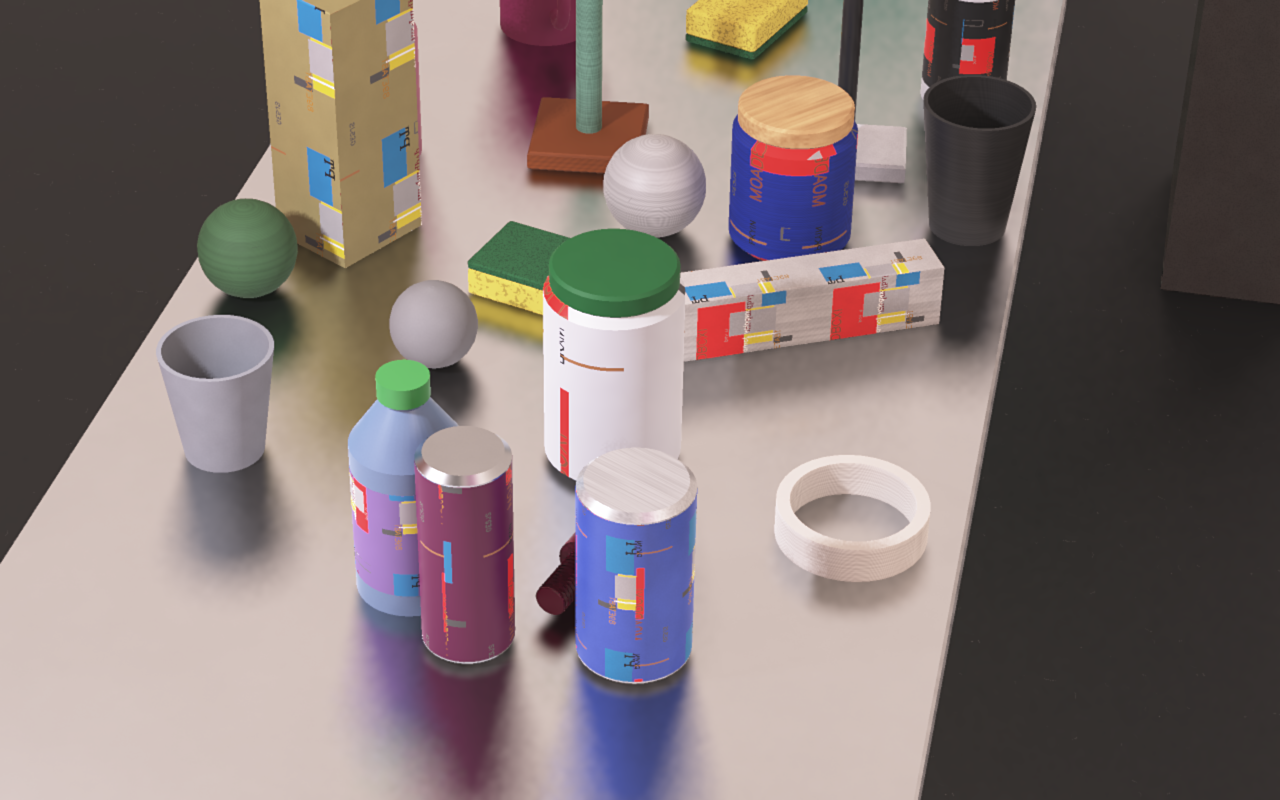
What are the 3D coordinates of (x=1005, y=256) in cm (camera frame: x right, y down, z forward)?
(25.4, -10.0, 186.2)

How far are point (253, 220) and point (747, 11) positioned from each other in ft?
1.651

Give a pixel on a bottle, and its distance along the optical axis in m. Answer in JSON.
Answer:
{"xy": [391, 485], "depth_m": 1.488}

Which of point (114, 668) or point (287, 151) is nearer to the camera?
point (114, 668)

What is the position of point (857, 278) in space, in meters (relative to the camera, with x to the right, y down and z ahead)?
(0.142, -0.080, 1.752)

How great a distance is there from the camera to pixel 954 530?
63.56 inches

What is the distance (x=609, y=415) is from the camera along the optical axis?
160.3 cm

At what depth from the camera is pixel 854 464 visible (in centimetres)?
162.8

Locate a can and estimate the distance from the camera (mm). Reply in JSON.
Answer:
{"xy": [635, 564], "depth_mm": 1443}

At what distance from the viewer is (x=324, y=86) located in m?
1.760

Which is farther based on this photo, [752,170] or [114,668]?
[752,170]

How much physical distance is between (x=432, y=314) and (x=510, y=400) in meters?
0.074

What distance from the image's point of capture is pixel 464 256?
185.2cm

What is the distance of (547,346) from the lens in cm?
160.7

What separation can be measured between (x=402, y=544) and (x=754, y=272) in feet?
1.187

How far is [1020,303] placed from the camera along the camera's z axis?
10.439ft

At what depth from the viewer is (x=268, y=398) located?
64.67 inches

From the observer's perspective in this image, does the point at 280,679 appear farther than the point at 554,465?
No

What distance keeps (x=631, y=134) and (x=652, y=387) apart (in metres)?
0.407
